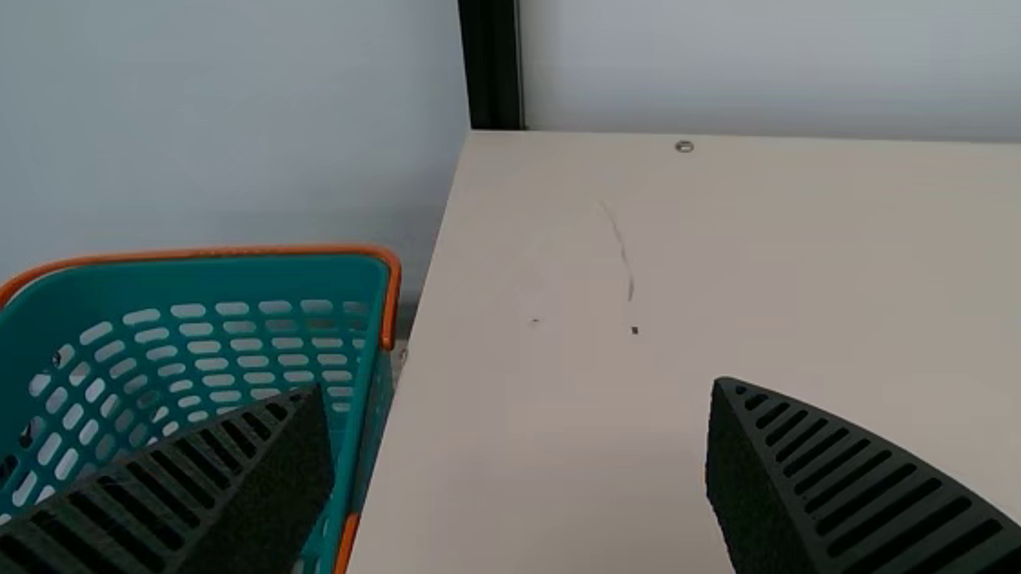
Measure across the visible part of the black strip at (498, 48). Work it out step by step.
Physical span ≈ 4.0 cm
Endpoints: (463, 50), (518, 47)
Span in the image = √((518 - 463)² + (50 - 47)²) = 55 px
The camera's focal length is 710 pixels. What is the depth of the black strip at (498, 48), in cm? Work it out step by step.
Depth = focal length · physical span / span in the image = 710 · 4.0 / 55 = 51.6 cm
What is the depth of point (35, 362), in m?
0.481
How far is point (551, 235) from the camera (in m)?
0.469
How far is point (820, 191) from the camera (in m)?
0.502
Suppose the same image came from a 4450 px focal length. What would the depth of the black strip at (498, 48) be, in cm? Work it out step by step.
Depth = focal length · physical span / span in the image = 4450 · 4.0 / 55 = 323.6 cm
